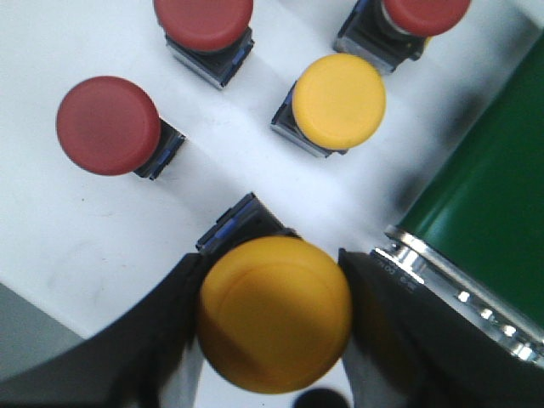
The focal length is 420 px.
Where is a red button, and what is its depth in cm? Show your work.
Pixel: (108, 122)
Endpoints: (108, 76), (108, 174)
Apparent size = 174 - 76 = 98 px
True size ~ 3.7 cm
Distance = focal length * true size / apparent size = 420 * 3.7 / 98 = 15.9 cm
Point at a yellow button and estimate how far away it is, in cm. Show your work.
Pixel: (338, 95)
Endpoints: (339, 53), (339, 149)
Apparent size = 149 - 53 = 96 px
True size ~ 3.8 cm
Distance = focal length * true size / apparent size = 420 * 3.8 / 96 = 16.6 cm
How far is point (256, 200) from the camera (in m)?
0.161
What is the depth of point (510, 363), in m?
0.067
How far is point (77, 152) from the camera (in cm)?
16.0
